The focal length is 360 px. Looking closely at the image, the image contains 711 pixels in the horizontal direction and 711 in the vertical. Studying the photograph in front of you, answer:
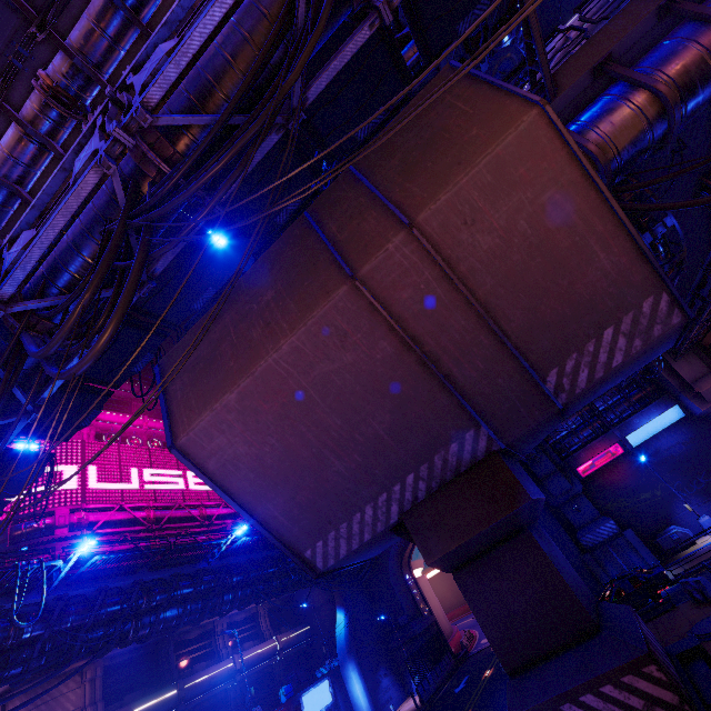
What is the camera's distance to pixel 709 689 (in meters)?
6.12

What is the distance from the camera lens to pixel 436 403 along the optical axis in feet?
24.9

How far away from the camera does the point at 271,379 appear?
766 centimetres

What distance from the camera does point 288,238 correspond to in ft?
27.8

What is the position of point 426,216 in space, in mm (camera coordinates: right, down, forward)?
(1301, -2572, 6559)

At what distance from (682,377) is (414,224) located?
30.7 meters

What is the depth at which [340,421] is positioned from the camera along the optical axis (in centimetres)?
785

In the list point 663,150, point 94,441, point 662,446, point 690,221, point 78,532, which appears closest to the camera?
point 663,150

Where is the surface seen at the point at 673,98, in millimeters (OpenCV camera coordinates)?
(6162, -4979, 6883)

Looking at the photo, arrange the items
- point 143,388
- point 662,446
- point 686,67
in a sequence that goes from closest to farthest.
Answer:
point 686,67 → point 662,446 → point 143,388

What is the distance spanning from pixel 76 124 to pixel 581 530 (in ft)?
120

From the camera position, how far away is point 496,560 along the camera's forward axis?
751 centimetres

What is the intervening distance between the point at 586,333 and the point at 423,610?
39.8 metres

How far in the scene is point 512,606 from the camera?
23.4ft

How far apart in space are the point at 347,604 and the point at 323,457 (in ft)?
105

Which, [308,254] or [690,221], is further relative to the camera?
[690,221]

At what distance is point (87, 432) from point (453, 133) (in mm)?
39212

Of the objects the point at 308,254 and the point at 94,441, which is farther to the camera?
the point at 94,441

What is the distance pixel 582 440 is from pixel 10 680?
123 feet

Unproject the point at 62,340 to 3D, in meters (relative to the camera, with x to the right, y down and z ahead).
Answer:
(-5.54, -0.28, 6.73)

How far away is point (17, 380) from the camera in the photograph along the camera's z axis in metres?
8.51

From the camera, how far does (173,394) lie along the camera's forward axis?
8938 mm
